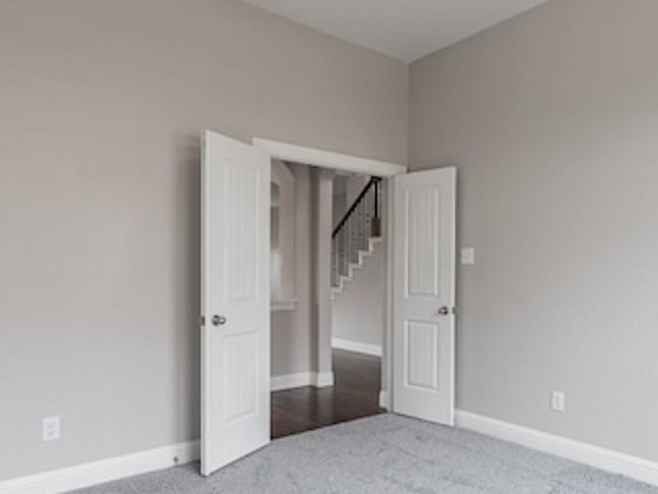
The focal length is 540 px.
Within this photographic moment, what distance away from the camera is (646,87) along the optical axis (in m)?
2.95

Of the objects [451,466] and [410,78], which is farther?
[410,78]

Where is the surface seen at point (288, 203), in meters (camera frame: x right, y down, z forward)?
(-0.39, -0.45, 6.00)

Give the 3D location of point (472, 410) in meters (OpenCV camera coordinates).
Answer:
(1.11, 1.25, 3.89)

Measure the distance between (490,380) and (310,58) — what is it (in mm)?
2749

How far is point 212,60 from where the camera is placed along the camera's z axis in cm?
370

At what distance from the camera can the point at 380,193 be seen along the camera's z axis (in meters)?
8.59

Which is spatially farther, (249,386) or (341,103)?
(341,103)

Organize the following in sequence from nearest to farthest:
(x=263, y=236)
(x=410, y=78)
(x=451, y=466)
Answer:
(x=451, y=466)
(x=263, y=236)
(x=410, y=78)

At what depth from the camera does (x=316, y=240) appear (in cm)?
590

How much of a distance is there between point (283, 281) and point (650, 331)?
3.90 metres

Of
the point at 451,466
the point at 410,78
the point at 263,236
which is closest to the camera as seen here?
the point at 451,466

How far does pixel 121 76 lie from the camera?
3364 millimetres

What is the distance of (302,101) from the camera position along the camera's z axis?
13.5ft

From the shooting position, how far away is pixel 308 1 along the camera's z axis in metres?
3.79

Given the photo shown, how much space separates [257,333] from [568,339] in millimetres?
2074

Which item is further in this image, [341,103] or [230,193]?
[341,103]

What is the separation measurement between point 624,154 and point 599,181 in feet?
0.69

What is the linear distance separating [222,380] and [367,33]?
109 inches

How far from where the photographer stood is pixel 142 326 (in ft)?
11.0

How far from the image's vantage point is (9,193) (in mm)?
3009

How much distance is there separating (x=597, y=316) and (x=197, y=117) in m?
2.82

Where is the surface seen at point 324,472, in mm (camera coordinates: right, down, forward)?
(-5, 1350, 3141)
